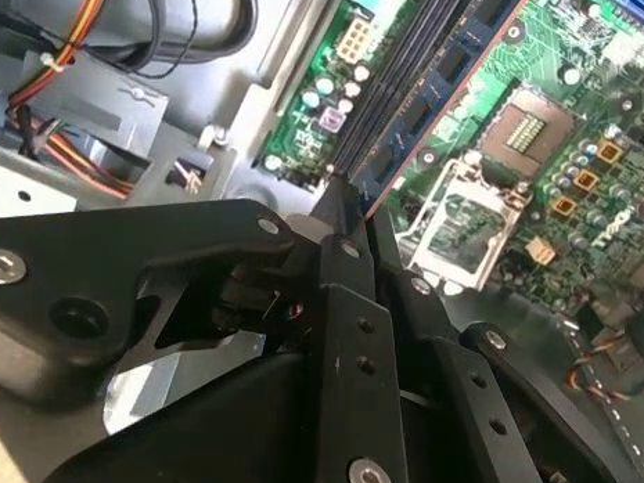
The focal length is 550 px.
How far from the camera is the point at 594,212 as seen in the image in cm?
31.2

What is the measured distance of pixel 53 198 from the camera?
150mm

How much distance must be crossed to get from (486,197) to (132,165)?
0.197m

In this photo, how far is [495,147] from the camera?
292 millimetres

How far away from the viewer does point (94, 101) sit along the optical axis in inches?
9.45

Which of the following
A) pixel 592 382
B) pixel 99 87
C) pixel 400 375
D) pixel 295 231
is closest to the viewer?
pixel 400 375

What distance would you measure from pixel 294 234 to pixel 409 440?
0.185ft

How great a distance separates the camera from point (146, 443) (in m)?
0.063

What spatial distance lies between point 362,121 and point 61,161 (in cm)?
15.5

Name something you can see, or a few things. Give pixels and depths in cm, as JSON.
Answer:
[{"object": "ram", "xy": [453, 75], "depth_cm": 14.4}]

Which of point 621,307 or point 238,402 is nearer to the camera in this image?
point 238,402

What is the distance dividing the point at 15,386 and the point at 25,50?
215 millimetres

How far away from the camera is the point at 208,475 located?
0.063m

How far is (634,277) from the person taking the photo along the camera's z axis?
1.084 feet

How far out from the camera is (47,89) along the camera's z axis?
23.7 centimetres

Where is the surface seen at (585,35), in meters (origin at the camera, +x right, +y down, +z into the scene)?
(0.129, -0.102, 0.263)

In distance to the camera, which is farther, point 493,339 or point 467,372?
point 493,339

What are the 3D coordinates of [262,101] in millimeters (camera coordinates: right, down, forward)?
(-31, -74, 289)
